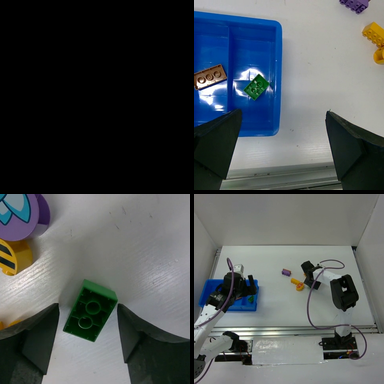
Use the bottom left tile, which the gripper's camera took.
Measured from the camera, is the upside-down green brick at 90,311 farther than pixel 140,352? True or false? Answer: true
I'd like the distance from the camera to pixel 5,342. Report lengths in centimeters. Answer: Roughly 6.0 cm.
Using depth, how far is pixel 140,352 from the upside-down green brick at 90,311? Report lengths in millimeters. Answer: It's about 68 mm.
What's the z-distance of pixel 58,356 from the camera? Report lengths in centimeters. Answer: Pixel 58,356 sits about 17.8 cm away.
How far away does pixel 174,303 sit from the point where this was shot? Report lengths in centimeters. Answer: Pixel 174,303 sits about 15.7 cm away.
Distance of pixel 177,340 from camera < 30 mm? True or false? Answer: false
